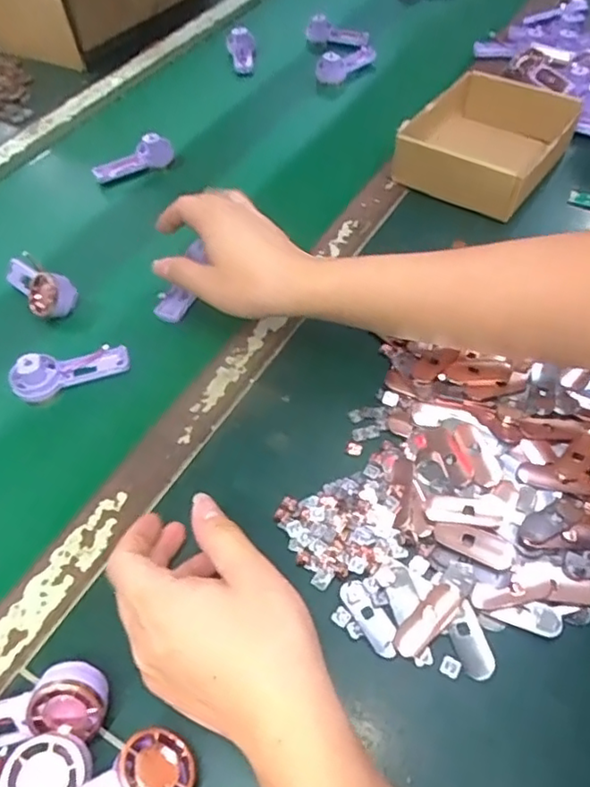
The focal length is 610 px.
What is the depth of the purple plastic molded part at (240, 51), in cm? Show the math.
Edges: (238, 26), (245, 76)
Real span ≈ 6.8 cm
Span in the image = √((245 - 238)² + (76 - 26)²) = 50 px
Depth = focal length × real span / span in the image = 610 × 6.8 / 50 = 83.0 cm
